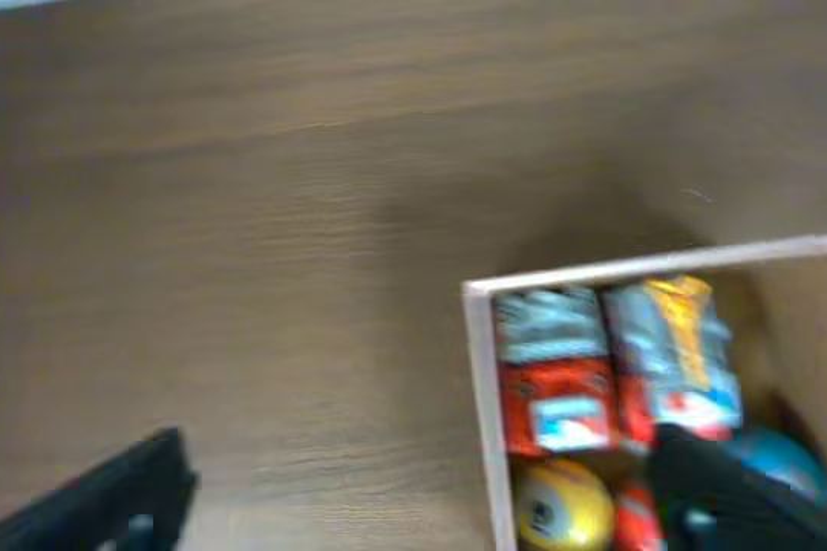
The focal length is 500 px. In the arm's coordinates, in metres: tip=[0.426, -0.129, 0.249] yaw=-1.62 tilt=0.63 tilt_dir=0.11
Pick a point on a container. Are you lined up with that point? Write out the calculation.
Container: pixel (801, 296)
Going straight down, the gripper lands at: (466, 386)
Gap right in the picture ≈ 0.196 m
Gap up in the picture ≈ 0.055 m
Picture right, in the arm's axes = (cos(yaw), sin(yaw)) = (cos(-1.62), sin(-1.62)) = (-0.049, -0.999)
Picture up, in the arm's axes = (-sin(yaw), cos(yaw)) = (0.999, -0.049)
Move = gap right · picture right + gap up · picture up = 0.196 · (-0.049, -0.999) + 0.055 · (0.999, -0.049) = (0.045, -0.198) m
Goal = tip + move = (0.426, -0.129) + (0.045, -0.198) = (0.471, -0.327) m
Length of the move = √(0.045² + (-0.198)²) = 0.203 m
Lined up (within 0.02 m)? 0.203 ≥ 0.02, so no
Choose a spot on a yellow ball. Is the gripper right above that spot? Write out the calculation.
Yellow ball: pixel (564, 507)
Going straight down, the gripper lands at: (466, 386)
Gap right in the picture ≈ 0.057 m
Gap up in the picture ≈ -0.066 m
Picture right, in the arm's axes = (cos(yaw), sin(yaw)) = (cos(-1.62), sin(-1.62)) = (-0.049, -0.999)
Picture up, in the arm's axes = (-sin(yaw), cos(yaw)) = (0.999, -0.049)
Move = gap right · picture right + gap up · picture up = 0.057 · (-0.049, -0.999) + (-0.066) · (0.999, -0.049) = (-0.069, -0.054) m
Goal = tip + move = (0.426, -0.129) + (-0.069, -0.054) = (0.357, -0.183) m
Length of the move = √((-0.069)² + (-0.054)²) = 0.088 m
Lined up (within 0.02 m)? 0.088 ≥ 0.02, so no
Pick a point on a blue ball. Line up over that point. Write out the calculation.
Blue ball: pixel (768, 452)
Going straight down, the gripper lands at: (466, 386)
Gap right in the picture ≈ 0.175 m
Gap up in the picture ≈ -0.034 m
Picture right, in the arm's axes = (cos(yaw), sin(yaw)) = (cos(-1.62), sin(-1.62)) = (-0.049, -0.999)
Picture up, in the arm's axes = (-sin(yaw), cos(yaw)) = (0.999, -0.049)
Move = gap right · picture right + gap up · picture up = 0.175 · (-0.049, -0.999) + (-0.034) · (0.999, -0.049) = (-0.043, -0.173) m
Goal = tip + move = (0.426, -0.129) + (-0.043, -0.173) = (0.383, -0.302) m
Length of the move = √((-0.043)² + (-0.173)²) = 0.178 m
Lined up already (within 0.02 m)? 0.178 ≥ 0.02, so no
